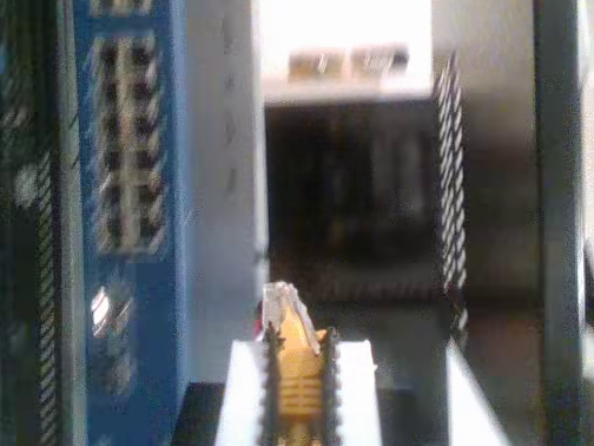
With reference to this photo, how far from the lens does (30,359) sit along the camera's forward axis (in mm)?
305

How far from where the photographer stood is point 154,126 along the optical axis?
31.0 centimetres

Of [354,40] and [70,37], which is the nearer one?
[70,37]

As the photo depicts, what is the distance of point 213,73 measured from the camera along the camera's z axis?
38.2 cm

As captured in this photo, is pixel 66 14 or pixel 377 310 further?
pixel 377 310

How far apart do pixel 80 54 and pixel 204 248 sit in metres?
0.106

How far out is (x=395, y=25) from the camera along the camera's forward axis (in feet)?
2.914

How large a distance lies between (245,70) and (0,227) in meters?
0.229

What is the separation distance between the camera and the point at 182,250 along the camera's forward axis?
1.030 ft

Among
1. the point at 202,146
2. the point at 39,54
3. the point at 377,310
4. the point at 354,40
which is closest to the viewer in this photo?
the point at 39,54

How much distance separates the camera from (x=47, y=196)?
0.303 metres

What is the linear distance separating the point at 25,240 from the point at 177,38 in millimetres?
107

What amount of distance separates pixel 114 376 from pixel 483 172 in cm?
24.8

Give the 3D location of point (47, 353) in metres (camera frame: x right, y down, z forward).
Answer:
(-0.104, 0.054, 0.305)

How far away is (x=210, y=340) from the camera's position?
1.207 feet

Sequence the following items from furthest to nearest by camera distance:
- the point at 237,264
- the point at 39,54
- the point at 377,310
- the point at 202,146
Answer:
the point at 377,310
the point at 237,264
the point at 202,146
the point at 39,54

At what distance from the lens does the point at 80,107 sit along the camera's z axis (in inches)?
12.23

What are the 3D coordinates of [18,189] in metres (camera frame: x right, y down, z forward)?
(-0.116, -0.014, 0.303)

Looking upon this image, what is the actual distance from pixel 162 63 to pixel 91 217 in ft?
0.240

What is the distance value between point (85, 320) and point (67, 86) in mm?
100

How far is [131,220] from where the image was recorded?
0.312 m

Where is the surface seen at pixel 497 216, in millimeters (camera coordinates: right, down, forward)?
(115, -4, 409)

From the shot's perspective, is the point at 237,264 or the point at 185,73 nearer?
the point at 185,73
